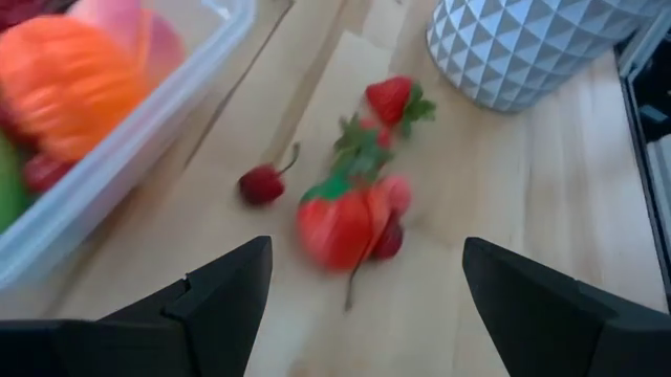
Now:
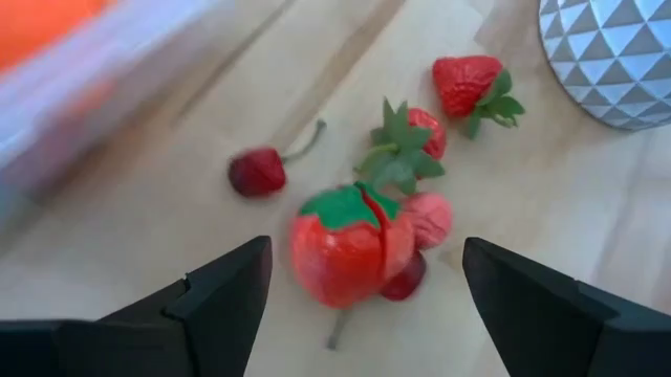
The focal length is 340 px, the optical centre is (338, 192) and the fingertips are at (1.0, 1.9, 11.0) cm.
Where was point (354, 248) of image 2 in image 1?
[350, 216]
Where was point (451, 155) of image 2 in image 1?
[396, 149]
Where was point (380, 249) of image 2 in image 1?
[367, 216]
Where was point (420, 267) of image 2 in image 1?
[399, 230]
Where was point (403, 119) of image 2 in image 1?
[356, 126]
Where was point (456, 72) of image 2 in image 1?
[383, 91]
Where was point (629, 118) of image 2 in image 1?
[510, 103]
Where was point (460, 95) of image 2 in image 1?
[391, 105]
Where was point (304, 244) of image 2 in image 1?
[312, 223]
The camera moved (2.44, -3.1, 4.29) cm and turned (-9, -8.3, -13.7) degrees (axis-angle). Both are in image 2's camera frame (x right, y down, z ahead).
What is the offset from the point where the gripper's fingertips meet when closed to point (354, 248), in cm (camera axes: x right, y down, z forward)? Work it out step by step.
Same point in image 1: (350, 216)
Lens distortion: small
With the camera's turn undone = (350, 216) rotated by (9, 8.3, 13.7) degrees = (400, 171)
Parallax in y = 171 - 248 = -77 px
Pixels from centre = 171 - 192 = -21 px
Depth = (focal length · move down - pixels from centre · move ahead) / parallax = (340 · (-3.1) - (-21) · 4.29) / (-77) = (-1054 - (-90.09)) / (-77) = -963.91 / (-77) = 12.5 cm
Right of the camera = (x - centre x) · depth / focal length = (354 - 338) · 12.5 / 340 = 0.6 cm
Down from the camera = (y - centre y) · depth / focal length = (248 - 192) · 12.5 / 340 = 2.1 cm
Offset = (right, down, depth) - fingertips = (0.6, 2.1, 12.5) - (1.0, 1.9, 11.0) = (-0.4, 0.2, 1.5) cm
Would the fingertips close on that exact spot? maybe
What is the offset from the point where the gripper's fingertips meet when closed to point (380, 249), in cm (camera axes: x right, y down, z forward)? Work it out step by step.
Same point in image 1: (367, 216)
Lens distortion: small
With the camera's turn undone = (367, 216) rotated by (9, 8.3, 13.7) degrees = (417, 175)
Parallax in y = 175 - 249 = -74 px
Pixels from centre = 175 - 192 = -17 px
Depth = (focal length · move down - pixels from centre · move ahead) / parallax = (340 · (-3.1) - (-17) · 4.29) / (-74) = (-1054 - (-72.93)) / (-74) = -981.07 / (-74) = 13.3 cm
Right of the camera = (x - centre x) · depth / focal length = (380 - 338) · 13.3 / 340 = 1.6 cm
Down from the camera = (y - centre y) · depth / focal length = (249 - 192) · 13.3 / 340 = 2.2 cm
Offset = (right, down, depth) - fingertips = (1.6, 2.2, 13.3) - (1.0, 1.9, 11.0) = (0.6, 0.3, 2.3) cm
Would the fingertips close on that exact spot? no
